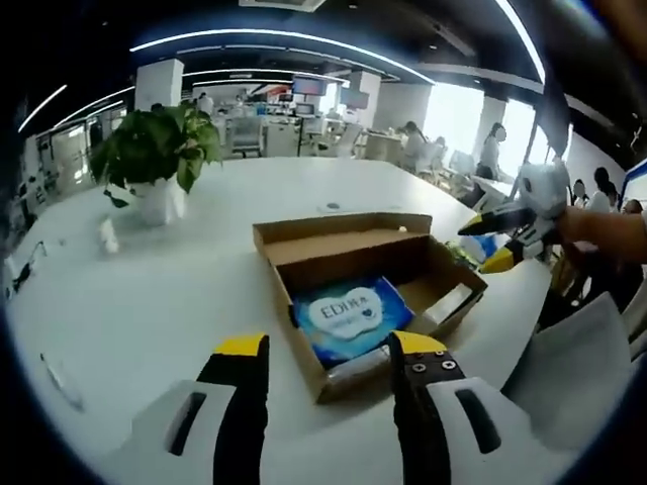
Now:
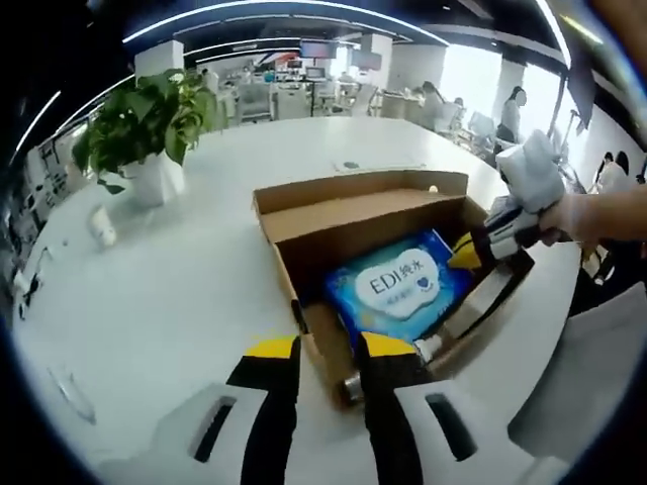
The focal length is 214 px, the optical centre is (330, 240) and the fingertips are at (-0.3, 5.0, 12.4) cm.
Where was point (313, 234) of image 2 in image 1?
[304, 262]
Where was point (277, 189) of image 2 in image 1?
[275, 225]
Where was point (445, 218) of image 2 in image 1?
[409, 253]
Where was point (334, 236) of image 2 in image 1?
[319, 264]
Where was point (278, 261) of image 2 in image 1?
[277, 280]
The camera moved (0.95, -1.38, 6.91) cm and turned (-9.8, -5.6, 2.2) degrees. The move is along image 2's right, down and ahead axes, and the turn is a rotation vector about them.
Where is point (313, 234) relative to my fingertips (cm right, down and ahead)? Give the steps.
Match in image 1: (304, 262)
Lens distortion: small
With the camera's turn undone = (304, 262) rotated by (9.8, 5.6, -2.2) degrees = (325, 226)
Shift in x = 325 - 313 = 12 px
Pixels from centre = 325 - 330 = -5 px
Depth = (focal length * move right - pixels from centre * move ahead) / shift = (214 * 0.95 - (-5) * 6.91) / 12 = (203.3 - (-34.55)) / 12 = 237.85 / 12 = 19.8 cm
Right of the camera = (x - centre x) * depth / focal length = (313 - 330) * 19.8 / 214 = -1.6 cm
Down from the camera = (y - centre y) * depth / focal length = (234 - 240) * 19.8 / 214 = -0.6 cm
From the fingertips = (right, down, depth) - fingertips = (-1.6, -0.6, 19.8) - (-0.3, 5.0, 12.4) = (-1.3, -5.6, 7.4) cm
Would the fingertips close on that exact spot? no
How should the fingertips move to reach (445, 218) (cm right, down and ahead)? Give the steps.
Match in image 1: (409, 253)
Lens distortion: too large to triangulate
Estimated depth ~ 28.8 cm
Right of the camera ~ 17.2 cm
Down from the camera ~ -3.3 cm
From the fingertips = (right, down, depth) - fingertips = (17.2, -3.3, 28.8) - (-0.3, 5.0, 12.4) = (17.5, -8.3, 16.4) cm
Would the fingertips close on that exact spot? no
